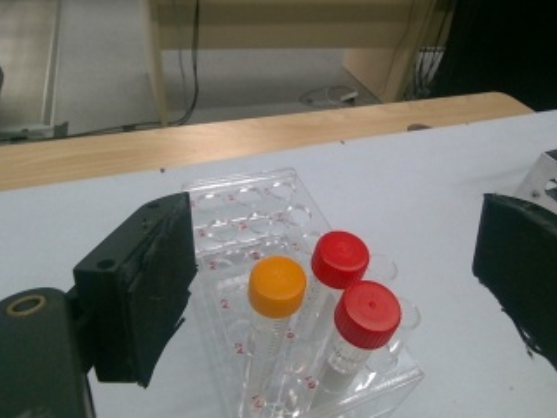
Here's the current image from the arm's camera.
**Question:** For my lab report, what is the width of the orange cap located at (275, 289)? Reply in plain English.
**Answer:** About 2.0 cm.

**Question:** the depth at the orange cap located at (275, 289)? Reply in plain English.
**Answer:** Maybe 13.3 cm.

